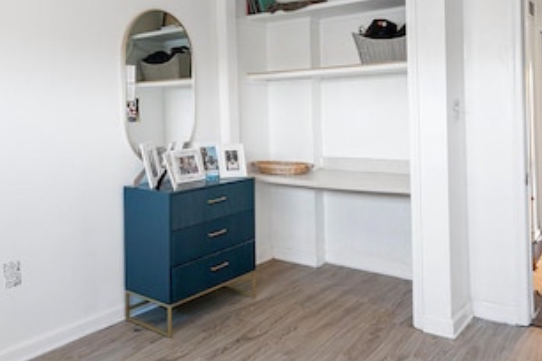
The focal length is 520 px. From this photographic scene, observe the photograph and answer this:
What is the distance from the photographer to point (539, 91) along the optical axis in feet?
16.2

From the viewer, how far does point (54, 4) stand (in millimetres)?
2643

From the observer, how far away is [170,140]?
3424 mm

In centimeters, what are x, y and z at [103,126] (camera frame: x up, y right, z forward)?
(32, -99, 298)

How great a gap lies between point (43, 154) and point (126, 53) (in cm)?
79

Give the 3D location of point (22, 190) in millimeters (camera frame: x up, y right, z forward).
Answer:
(-45, -1295, 2625)

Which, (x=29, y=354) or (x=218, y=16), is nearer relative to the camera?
(x=29, y=354)

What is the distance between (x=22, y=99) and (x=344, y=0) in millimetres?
2043

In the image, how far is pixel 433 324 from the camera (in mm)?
3028

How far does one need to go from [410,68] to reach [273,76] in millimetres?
1207

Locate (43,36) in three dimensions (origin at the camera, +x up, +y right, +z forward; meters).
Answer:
(0.77, -1.23, 2.62)

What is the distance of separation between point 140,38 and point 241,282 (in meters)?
1.83

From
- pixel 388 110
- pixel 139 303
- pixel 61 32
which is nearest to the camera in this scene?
pixel 61 32

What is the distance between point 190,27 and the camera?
3431mm

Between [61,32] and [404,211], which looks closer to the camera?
[61,32]

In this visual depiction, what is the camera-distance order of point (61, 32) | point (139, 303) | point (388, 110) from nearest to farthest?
point (61, 32) < point (139, 303) < point (388, 110)

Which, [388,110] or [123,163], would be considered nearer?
[123,163]

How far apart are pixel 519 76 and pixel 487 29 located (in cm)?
31

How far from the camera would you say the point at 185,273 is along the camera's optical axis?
3.01 m

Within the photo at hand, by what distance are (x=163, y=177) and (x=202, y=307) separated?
0.87 m

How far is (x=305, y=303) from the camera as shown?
347 cm

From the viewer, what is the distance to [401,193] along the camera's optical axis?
10.5 feet

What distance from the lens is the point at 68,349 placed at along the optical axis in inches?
113
